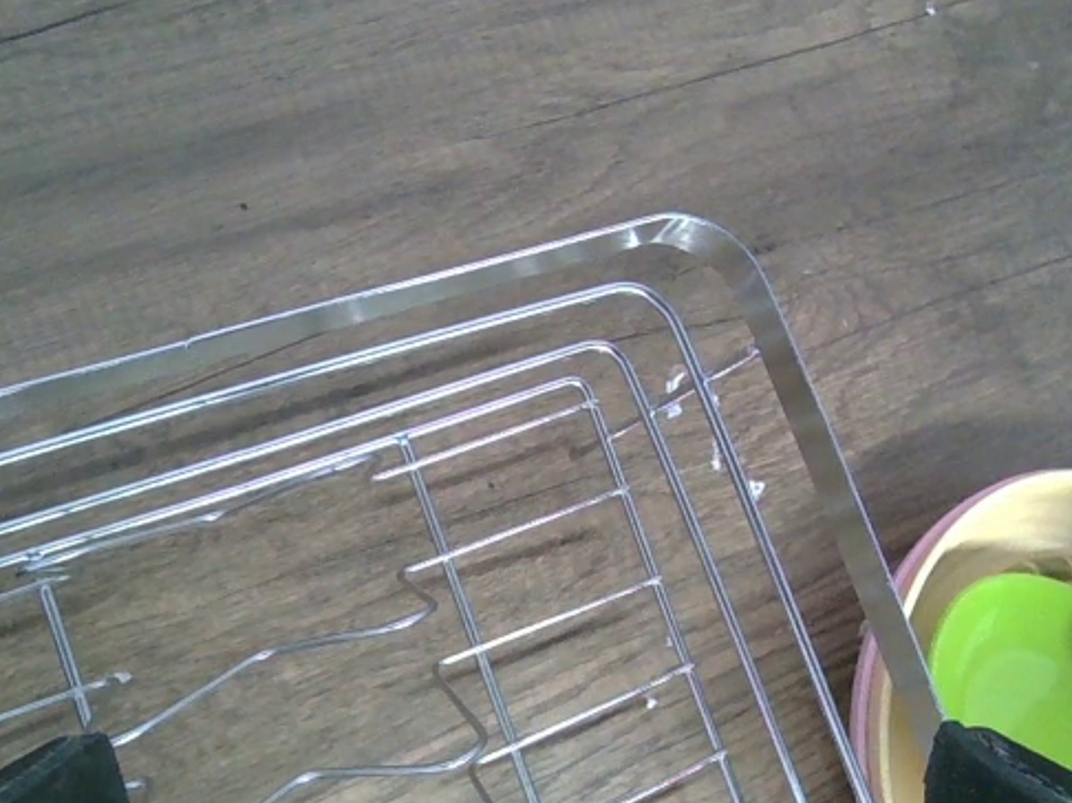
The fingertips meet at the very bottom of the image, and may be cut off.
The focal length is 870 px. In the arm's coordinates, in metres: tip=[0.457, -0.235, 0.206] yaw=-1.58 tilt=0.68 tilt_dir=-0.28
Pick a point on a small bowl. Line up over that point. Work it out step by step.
Small bowl: at (1042, 515)
Going straight down, the gripper lands at: (395, 703)
Offset right in the image ~ 0.226 m
Offset up in the image ~ 0.062 m
Image right, in the arm's axes = (cos(yaw), sin(yaw)) = (cos(-1.58), sin(-1.58)) = (-0.009, -1.000)
Image up, in the arm's axes = (-sin(yaw), cos(yaw)) = (1.000, -0.009)
Move = offset right * image right + offset up * image up = 0.226 * (-0.009, -1.000) + 0.062 * (1.000, -0.009) = (0.060, -0.227) m
Target = tip + move = (0.457, -0.235) + (0.060, -0.227) = (0.517, -0.462) m
Distance to move = sqrt(0.060**2 + (-0.227)**2) = 0.235 m
Lined up to begin with (within 0.02 m)? 0.235 >= 0.02, so no
